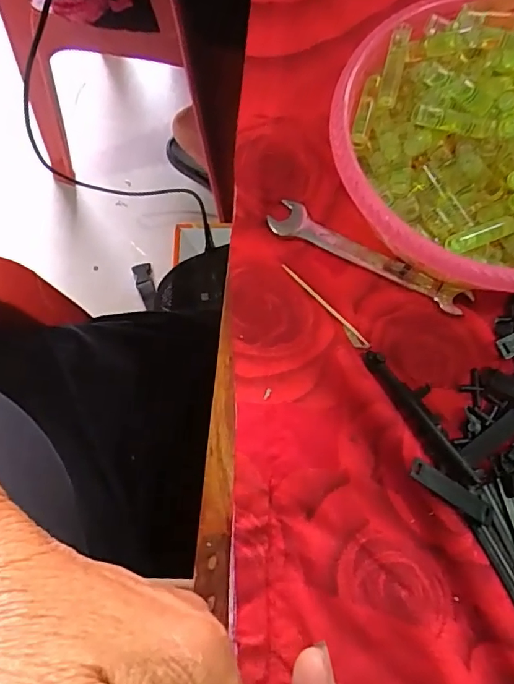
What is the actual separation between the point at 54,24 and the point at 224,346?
0.52m

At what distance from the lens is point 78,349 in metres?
0.34

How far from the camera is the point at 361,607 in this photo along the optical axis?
0.733 feet

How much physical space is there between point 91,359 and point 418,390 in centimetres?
21.4

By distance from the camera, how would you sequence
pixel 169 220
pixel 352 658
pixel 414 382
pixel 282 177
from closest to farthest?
pixel 352 658 → pixel 414 382 → pixel 282 177 → pixel 169 220

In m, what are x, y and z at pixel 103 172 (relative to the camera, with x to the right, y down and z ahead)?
(-0.272, -0.301, 0.873)

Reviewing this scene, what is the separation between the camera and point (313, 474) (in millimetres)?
239

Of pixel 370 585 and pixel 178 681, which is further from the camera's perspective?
pixel 370 585

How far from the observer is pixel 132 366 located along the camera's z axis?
0.34m

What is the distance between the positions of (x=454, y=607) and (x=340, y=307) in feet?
0.50

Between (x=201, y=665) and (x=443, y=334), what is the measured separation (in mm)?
195

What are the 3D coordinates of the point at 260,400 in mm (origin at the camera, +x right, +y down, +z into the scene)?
(2, 30, 249)

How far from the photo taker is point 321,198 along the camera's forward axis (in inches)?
11.09

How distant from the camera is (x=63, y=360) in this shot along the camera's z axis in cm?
33.4

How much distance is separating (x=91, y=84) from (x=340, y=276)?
779 mm

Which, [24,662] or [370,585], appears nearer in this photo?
[24,662]

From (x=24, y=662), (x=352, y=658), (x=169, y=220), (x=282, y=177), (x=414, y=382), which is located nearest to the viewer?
(x=24, y=662)

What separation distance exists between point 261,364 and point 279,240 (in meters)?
0.07

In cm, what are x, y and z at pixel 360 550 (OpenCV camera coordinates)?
(4.9, 9.8, 23.2)

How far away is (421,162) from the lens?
254mm

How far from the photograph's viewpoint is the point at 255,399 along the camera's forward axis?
0.25m

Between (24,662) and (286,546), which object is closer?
(24,662)

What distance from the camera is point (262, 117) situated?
0.973 feet
